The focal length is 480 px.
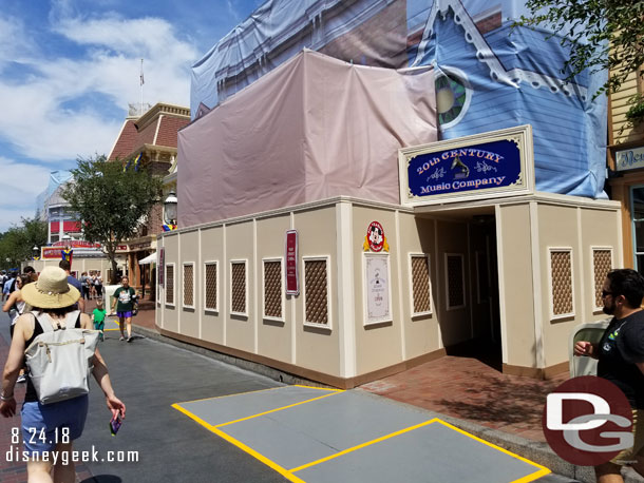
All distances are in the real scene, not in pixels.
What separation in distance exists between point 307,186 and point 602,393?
6777mm

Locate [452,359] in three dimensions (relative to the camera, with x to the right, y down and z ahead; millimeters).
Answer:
(2610, 2356, 9672)

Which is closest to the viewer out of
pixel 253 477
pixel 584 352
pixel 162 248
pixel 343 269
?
pixel 584 352

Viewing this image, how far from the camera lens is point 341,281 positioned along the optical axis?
25.4 ft

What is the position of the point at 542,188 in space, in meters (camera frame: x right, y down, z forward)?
(4.43, -1.07, 9.72)

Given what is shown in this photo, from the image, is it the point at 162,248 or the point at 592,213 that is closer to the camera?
the point at 592,213

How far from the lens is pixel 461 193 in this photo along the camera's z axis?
9.23 m

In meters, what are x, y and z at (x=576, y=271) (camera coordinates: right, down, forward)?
(4.70, 0.56, 8.91)

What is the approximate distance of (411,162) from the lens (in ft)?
33.3

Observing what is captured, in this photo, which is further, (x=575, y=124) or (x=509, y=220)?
(x=575, y=124)

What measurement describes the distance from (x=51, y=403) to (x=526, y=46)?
10248 millimetres

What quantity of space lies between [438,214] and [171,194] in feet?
25.7

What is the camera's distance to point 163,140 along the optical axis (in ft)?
97.4

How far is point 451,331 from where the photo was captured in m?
10.1

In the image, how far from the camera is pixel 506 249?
27.1ft

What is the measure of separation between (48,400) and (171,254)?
11.2m

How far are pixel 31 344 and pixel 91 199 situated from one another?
20826 mm

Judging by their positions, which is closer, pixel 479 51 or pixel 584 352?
pixel 584 352

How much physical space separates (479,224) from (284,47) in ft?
27.5

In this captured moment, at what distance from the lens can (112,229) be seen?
2262cm

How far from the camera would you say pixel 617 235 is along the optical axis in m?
10.1

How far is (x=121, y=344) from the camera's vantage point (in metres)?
13.5

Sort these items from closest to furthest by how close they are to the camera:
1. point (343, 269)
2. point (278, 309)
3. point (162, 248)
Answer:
point (343, 269), point (278, 309), point (162, 248)
